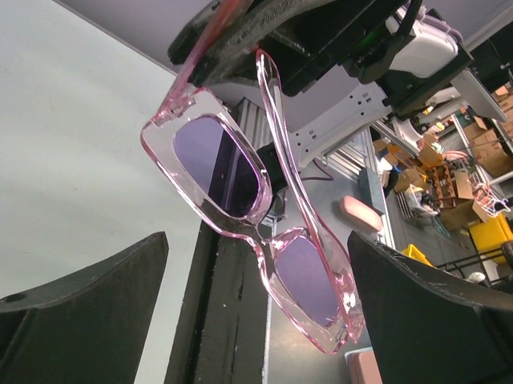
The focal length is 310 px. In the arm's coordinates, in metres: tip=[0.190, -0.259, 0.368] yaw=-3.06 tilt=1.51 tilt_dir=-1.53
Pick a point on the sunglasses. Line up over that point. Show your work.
Sunglasses: pixel (248, 216)
Spot straight below the gripper: (255, 231)
Offset right in the picture ≈ -0.006 m
Offset up in the picture ≈ 0.004 m
Picture right, in the arm's axes = (cos(yaw), sin(yaw)) = (cos(-3.06), sin(-3.06)) = (-0.997, -0.082)
Picture up, in the arm's axes = (-sin(yaw), cos(yaw)) = (0.082, -0.997)
Move = offset right × picture right + offset up × picture up = -0.006 × (-0.997, -0.082) + 0.004 × (0.082, -0.997) = (0.006, -0.003) m
New position = tip + move = (0.190, -0.259) + (0.006, -0.003) = (0.196, -0.262) m
Distance to move = √(0.006² + (-0.003)²) = 0.007 m
Already lined up (within 0.02 m)? 0.007 < 0.02, so yes
